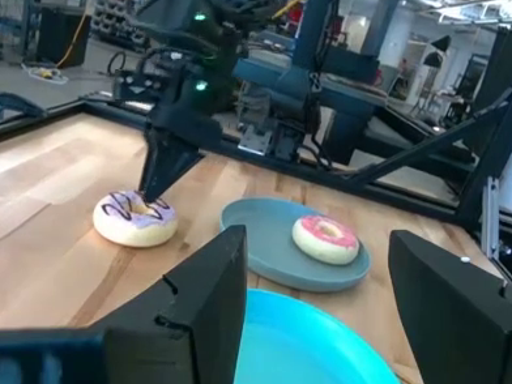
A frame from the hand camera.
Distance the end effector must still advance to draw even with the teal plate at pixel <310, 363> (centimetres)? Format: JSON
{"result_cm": 16.0}
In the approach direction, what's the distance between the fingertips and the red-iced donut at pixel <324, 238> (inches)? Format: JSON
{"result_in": 13.3}
